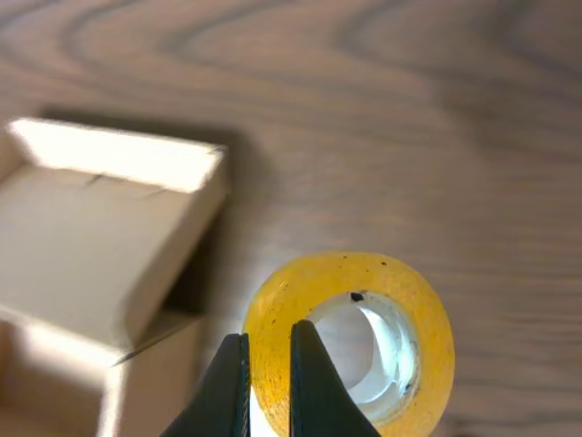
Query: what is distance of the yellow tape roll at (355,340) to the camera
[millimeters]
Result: 270 millimeters
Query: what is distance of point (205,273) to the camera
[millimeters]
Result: 300 millimeters
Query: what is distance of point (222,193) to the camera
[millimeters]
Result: 285 millimeters
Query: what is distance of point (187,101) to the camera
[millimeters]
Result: 302 millimeters
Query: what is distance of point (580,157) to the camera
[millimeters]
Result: 246 millimeters
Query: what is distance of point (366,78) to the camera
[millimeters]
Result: 272 millimeters
